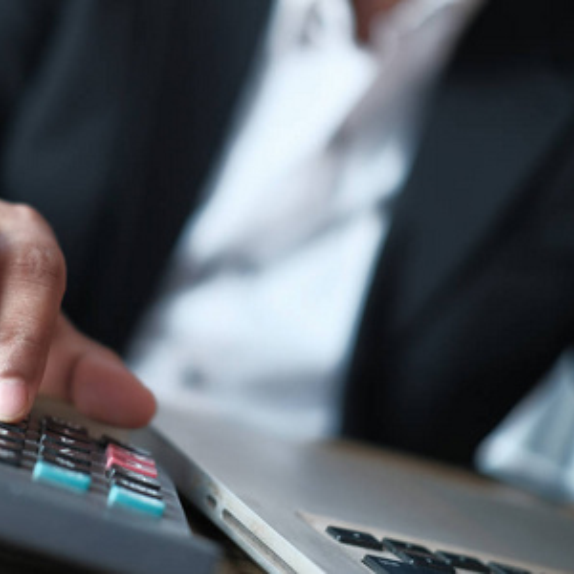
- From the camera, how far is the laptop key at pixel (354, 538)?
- 0.311 m.
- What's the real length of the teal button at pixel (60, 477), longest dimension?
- 0.013 m.
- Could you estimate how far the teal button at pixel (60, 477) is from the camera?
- 0.272 m.
